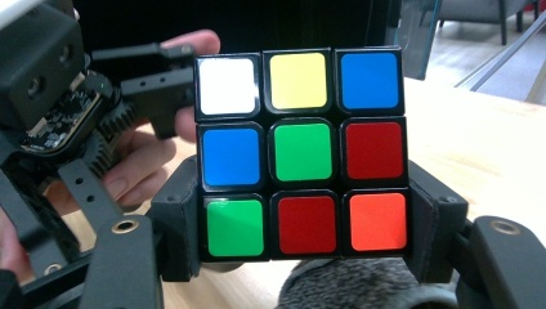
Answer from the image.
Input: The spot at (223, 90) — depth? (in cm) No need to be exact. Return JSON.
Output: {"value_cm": 8}
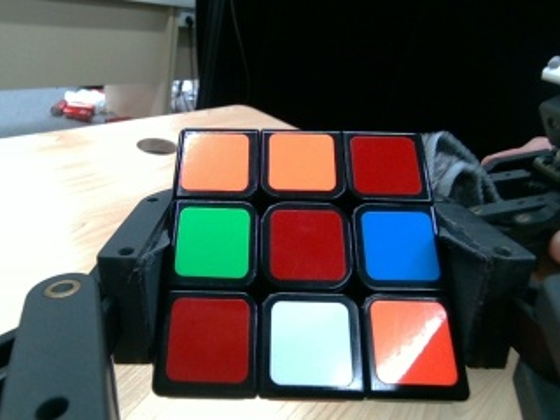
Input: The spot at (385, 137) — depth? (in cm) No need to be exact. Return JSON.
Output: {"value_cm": 11}
